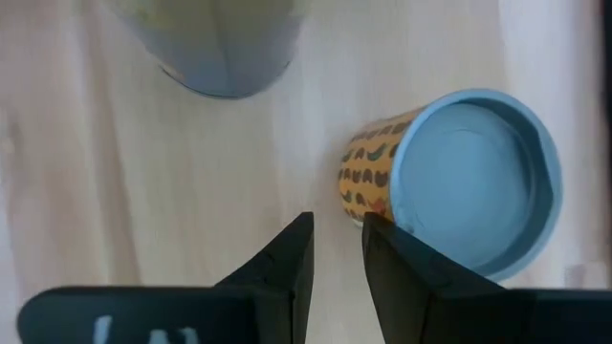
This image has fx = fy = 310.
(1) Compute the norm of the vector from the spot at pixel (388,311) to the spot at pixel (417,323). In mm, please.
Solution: 17 millimetres
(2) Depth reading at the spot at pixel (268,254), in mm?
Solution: The depth is 72 millimetres.
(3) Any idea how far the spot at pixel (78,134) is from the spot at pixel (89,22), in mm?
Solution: roughly 65 millimetres
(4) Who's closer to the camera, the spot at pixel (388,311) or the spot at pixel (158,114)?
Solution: The nearer one is the spot at pixel (388,311).
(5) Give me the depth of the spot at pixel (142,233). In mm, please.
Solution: Estimated at 177 millimetres.
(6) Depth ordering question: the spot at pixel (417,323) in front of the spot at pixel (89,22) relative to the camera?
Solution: yes
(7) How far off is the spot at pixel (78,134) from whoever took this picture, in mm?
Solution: Its depth is about 172 millimetres.
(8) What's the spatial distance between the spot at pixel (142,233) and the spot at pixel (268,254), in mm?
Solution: About 136 millimetres.
